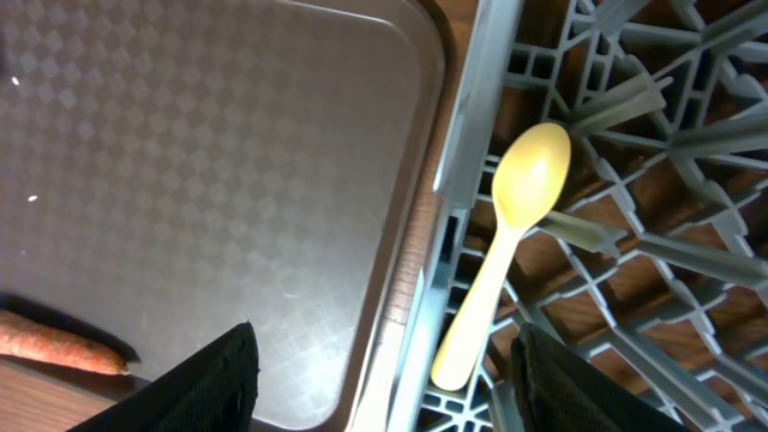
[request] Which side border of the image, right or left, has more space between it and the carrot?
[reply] right
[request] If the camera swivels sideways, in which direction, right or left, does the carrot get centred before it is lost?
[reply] left
